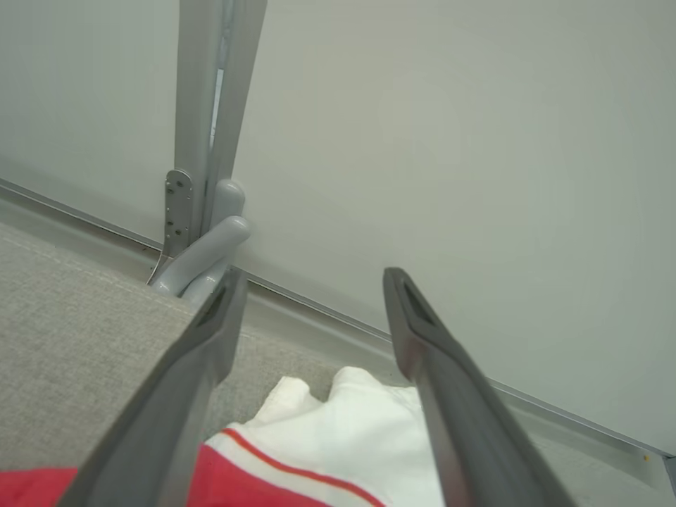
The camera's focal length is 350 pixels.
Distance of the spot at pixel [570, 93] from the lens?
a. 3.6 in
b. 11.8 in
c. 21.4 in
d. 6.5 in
b. 11.8 in

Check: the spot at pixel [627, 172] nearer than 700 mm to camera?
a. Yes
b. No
a. Yes

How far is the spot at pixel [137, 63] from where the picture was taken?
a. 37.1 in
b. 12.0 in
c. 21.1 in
b. 12.0 in

